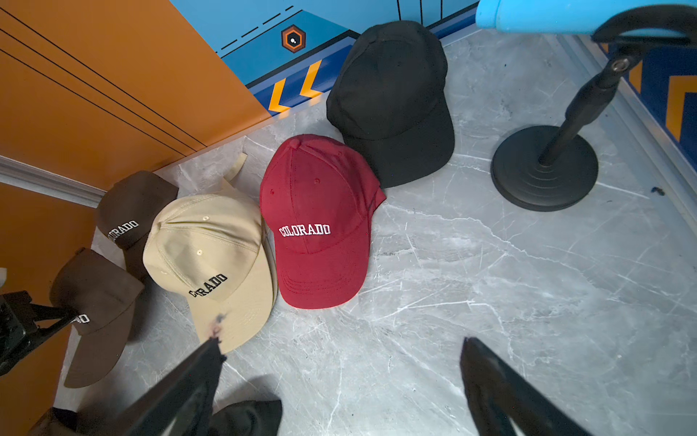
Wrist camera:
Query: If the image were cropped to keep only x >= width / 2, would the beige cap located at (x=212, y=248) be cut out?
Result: yes
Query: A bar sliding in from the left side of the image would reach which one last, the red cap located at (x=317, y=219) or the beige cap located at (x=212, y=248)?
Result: the red cap
